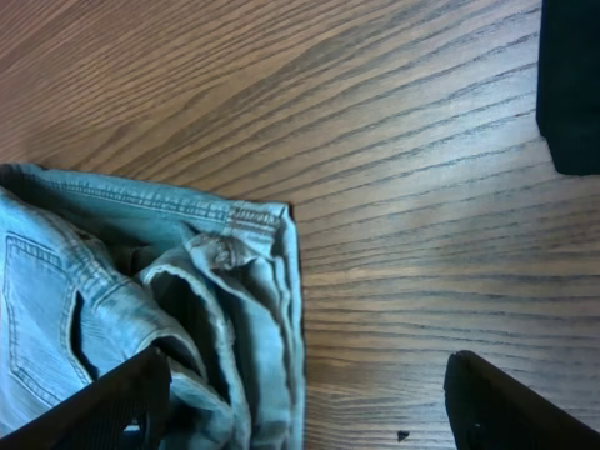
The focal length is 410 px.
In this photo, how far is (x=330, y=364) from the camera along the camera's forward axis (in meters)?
0.236

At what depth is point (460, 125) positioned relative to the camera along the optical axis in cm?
18.1

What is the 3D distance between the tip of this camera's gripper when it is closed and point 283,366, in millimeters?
151

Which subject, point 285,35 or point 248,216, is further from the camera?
point 248,216

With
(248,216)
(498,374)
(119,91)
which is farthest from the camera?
(119,91)

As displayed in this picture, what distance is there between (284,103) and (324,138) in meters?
0.031

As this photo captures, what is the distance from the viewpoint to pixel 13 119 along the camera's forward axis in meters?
0.351

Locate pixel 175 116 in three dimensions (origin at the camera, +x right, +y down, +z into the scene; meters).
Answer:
(-0.080, -0.070, 0.261)

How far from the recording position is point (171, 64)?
256 mm

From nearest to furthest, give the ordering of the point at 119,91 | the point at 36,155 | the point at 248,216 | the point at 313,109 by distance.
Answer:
1. the point at 313,109
2. the point at 248,216
3. the point at 119,91
4. the point at 36,155

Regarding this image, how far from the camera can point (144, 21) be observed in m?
0.261

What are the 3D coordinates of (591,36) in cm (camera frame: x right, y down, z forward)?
(11.1, -7.1, 15.0)

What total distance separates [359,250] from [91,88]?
23.0cm

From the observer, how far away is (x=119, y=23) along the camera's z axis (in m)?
0.271

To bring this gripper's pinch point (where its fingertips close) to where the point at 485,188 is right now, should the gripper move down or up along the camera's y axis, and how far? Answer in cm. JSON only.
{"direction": "up", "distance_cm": 5.1}

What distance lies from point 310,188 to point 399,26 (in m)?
0.090

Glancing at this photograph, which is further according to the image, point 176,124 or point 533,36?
point 176,124

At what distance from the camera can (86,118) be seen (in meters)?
0.304

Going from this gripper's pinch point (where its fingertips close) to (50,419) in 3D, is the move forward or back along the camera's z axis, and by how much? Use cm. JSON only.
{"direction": "back", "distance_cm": 3.3}

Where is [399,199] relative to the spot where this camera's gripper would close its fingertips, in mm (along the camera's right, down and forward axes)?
(48, -47, 105)

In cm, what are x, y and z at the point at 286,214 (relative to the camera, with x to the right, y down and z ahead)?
(-0.7, -0.6, 23.0)

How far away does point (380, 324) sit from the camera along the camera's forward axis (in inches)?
8.50

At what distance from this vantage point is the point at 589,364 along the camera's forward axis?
0.562 feet

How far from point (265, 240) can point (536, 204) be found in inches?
5.35

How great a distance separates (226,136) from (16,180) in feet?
0.607

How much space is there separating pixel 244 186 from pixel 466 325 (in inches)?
5.64

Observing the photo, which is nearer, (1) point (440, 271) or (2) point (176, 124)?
(1) point (440, 271)
